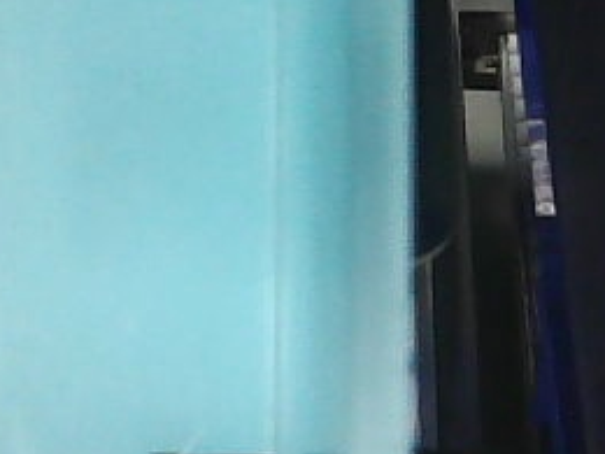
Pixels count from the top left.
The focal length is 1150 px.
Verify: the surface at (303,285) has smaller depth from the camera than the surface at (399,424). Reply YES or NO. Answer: NO.
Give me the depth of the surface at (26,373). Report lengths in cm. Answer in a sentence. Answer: The depth is 18.8 cm.
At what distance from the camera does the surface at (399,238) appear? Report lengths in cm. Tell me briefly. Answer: Roughly 10.1 cm from the viewpoint.
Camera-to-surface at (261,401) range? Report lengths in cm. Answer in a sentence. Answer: Its depth is about 18.8 cm.
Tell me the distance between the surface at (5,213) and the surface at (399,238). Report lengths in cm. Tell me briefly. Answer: Just about 10.7 cm.
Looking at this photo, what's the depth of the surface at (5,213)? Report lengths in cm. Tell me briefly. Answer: About 19.1 cm from the camera.
